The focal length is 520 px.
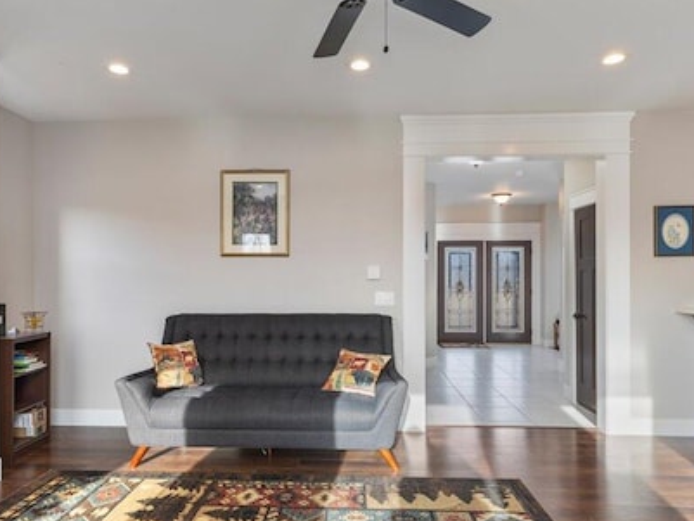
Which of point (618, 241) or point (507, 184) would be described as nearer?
point (618, 241)

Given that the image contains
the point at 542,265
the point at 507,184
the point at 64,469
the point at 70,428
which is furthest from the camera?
the point at 542,265

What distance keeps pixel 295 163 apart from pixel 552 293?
7.62 m

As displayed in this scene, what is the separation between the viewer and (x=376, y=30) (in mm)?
2971

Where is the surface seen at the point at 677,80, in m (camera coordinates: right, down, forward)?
(2.27, -1.23, 3.70)

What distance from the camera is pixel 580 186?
17.2ft

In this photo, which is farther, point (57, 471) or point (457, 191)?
point (457, 191)

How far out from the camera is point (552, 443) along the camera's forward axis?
155 inches

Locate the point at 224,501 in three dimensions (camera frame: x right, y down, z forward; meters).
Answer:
(-0.69, 1.34, 2.83)

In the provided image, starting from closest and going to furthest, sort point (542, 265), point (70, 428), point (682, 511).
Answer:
point (682, 511), point (70, 428), point (542, 265)

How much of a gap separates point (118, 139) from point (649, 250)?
454cm

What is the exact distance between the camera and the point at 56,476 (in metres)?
3.15

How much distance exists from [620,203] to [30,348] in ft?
15.8

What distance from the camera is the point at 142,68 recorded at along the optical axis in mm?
3447

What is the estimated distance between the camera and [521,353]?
9.03 m

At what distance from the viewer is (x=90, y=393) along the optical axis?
435 centimetres

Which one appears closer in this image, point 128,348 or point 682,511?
point 682,511

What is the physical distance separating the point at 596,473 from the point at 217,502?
239 cm

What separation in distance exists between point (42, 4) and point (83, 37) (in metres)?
0.34

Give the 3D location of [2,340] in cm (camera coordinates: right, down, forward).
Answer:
(-231, 54, 341)

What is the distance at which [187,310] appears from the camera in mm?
4389

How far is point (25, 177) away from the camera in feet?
14.4

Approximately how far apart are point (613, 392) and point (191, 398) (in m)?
3.33
